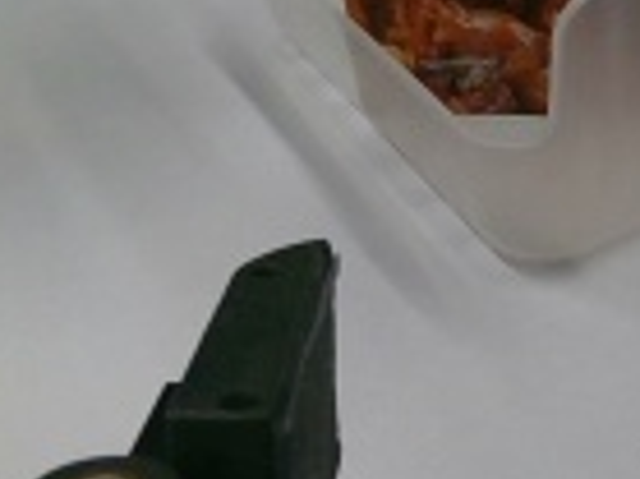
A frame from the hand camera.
depth check: the surface at x=292, y=403 vs the surface at x=347, y=191, which is farther
the surface at x=347, y=191
Report the depth value at the surface at x=545, y=191. [cm] Roughly is fine.
about 26 centimetres
The surface at x=269, y=186 closer than the surface at x=471, y=393?
no
is the camera less than 10 centimetres away from the surface at x=292, y=145
no
